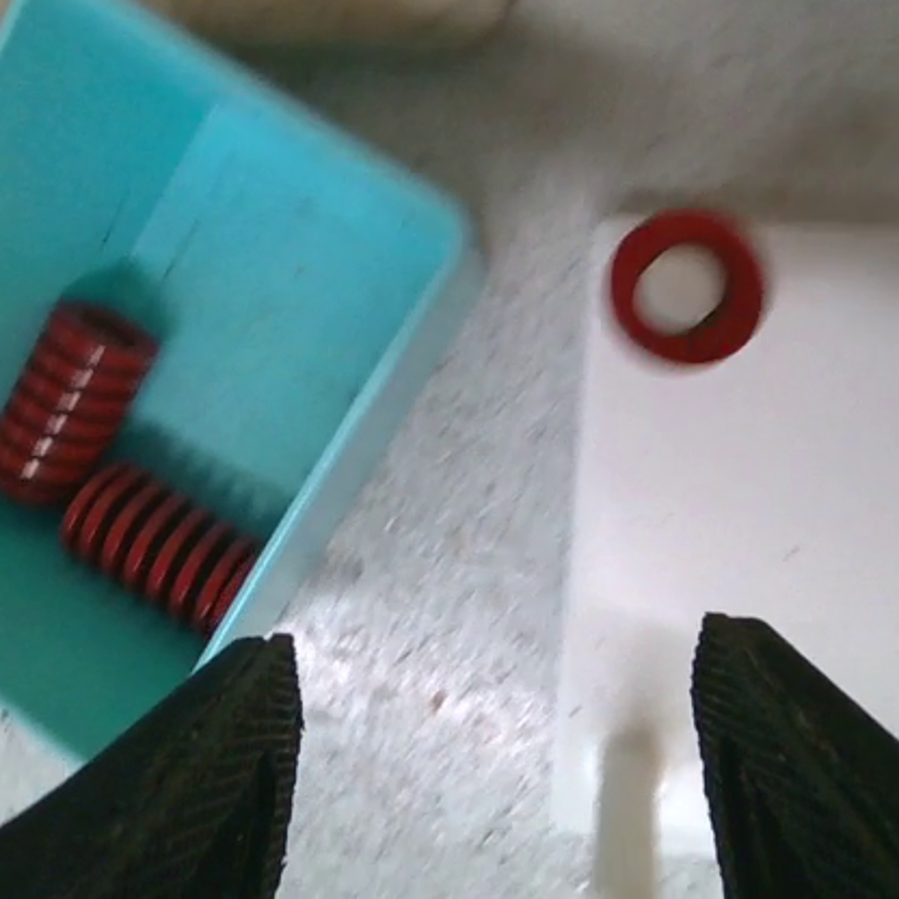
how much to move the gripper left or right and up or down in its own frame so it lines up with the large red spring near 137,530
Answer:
Move the gripper 92 mm to the left and 64 mm down.
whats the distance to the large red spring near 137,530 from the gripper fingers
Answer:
It's 155 mm.
